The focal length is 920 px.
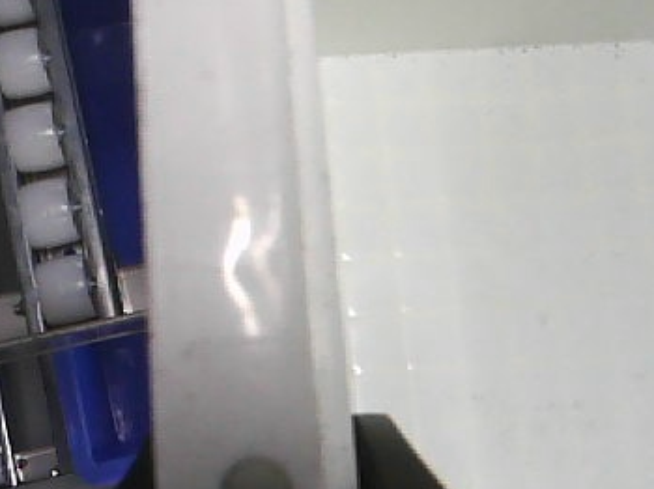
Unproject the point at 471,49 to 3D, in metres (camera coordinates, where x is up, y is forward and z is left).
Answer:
(0.067, 0.324, -0.049)

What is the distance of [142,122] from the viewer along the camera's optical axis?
85mm

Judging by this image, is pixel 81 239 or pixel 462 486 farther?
pixel 81 239

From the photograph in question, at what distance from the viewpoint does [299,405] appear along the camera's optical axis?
3.12 inches

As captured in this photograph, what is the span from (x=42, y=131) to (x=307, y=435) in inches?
13.28

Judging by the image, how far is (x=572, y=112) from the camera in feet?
1.072

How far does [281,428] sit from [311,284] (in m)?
0.013

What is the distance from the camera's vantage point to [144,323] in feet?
1.263

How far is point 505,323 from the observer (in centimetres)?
30.9

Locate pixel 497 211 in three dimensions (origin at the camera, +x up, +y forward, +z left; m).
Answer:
(0.011, 0.316, -0.057)

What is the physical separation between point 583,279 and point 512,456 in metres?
0.064

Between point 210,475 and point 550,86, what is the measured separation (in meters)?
0.273

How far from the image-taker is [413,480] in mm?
99

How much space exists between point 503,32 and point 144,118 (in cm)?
25.0

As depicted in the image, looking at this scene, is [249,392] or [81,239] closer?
[249,392]

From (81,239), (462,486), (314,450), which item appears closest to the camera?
(314,450)

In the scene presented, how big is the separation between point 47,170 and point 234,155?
0.326m

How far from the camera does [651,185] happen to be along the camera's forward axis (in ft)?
1.076

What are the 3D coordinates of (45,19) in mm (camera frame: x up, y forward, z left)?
(98, 398, 123)

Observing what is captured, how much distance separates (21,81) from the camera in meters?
0.393

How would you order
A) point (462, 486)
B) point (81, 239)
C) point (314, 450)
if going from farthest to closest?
point (81, 239) → point (462, 486) → point (314, 450)

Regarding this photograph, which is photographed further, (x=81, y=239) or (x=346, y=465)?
(x=81, y=239)

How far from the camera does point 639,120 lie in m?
0.331
